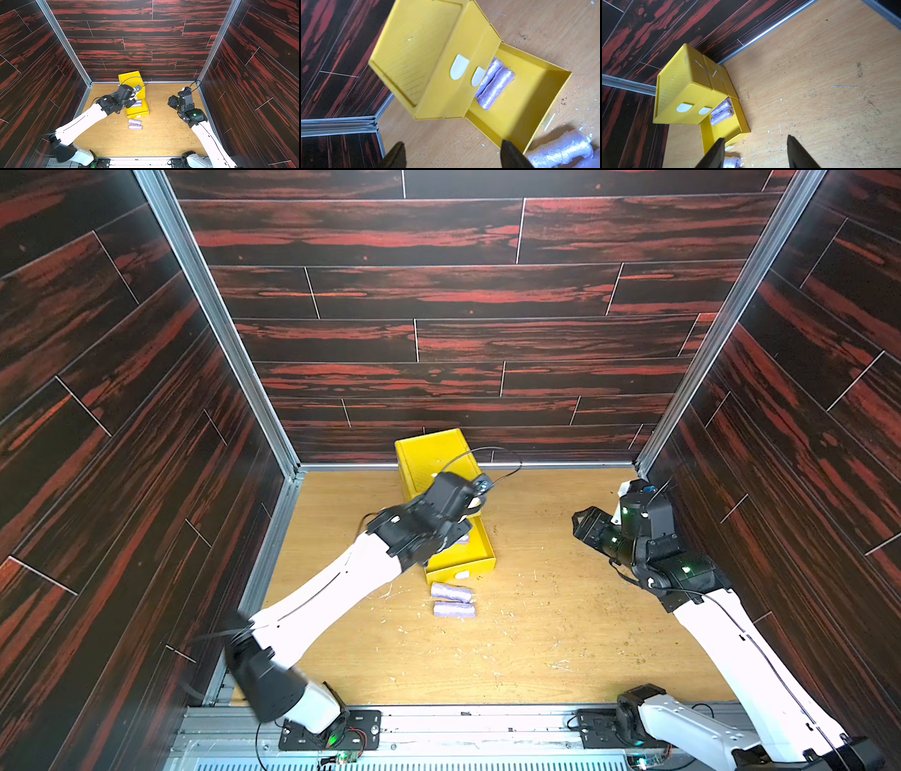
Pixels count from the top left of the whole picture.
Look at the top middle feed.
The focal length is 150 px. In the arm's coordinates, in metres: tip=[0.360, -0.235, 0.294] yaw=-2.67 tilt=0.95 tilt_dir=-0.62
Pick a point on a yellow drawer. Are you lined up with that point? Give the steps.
Yellow drawer: at (428, 46)
Spot straight below the gripper: (523, 128)
Offset right in the image ≈ -0.085 m
Offset up in the image ≈ 0.120 m
Image right, in the arm's axes = (cos(yaw), sin(yaw)) = (cos(-2.67), sin(-2.67)) = (-0.891, -0.454)
Image up, in the arm's axes = (-sin(yaw), cos(yaw)) = (0.454, -0.891)
Move = offset right × image right + offset up × image up = -0.085 × (-0.891, -0.454) + 0.120 × (0.454, -0.891) = (0.130, -0.068) m
Goal = tip + move = (0.360, -0.235) + (0.130, -0.068) = (0.490, -0.303) m
Distance to move = √(0.130² + (-0.068)²) = 0.147 m
Lined up (within 0.02 m)? 0.147 ≥ 0.02, so no
